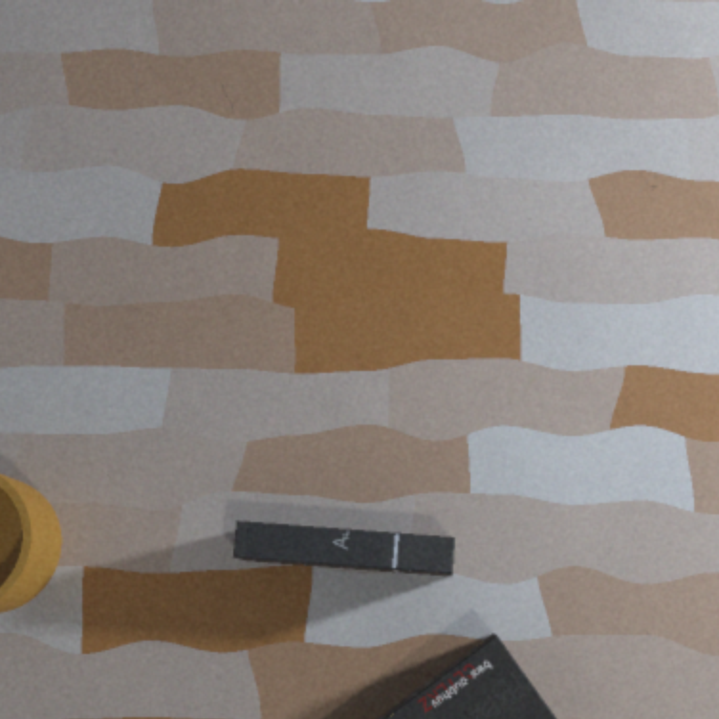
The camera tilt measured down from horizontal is 78°.
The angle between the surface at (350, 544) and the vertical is 90°.
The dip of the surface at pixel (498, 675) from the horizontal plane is 0°.
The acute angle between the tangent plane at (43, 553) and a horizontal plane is 89°.
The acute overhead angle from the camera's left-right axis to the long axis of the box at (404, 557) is 5°.
